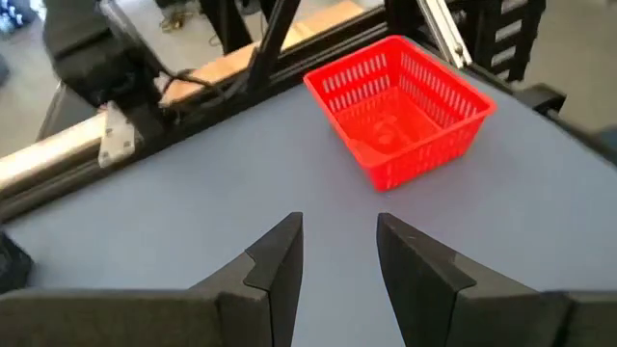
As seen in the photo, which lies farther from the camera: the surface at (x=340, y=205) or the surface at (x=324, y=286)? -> the surface at (x=340, y=205)
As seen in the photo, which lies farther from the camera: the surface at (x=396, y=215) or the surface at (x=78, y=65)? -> the surface at (x=78, y=65)
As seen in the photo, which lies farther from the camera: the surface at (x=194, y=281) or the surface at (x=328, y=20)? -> the surface at (x=328, y=20)
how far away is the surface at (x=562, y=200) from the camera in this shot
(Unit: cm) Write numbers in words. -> twenty-four centimetres
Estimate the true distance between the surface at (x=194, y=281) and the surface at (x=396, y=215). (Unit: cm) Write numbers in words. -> nineteen centimetres
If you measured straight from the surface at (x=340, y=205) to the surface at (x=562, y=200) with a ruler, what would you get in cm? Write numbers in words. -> seventeen centimetres
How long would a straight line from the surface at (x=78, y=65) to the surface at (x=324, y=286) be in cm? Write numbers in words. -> thirty-three centimetres
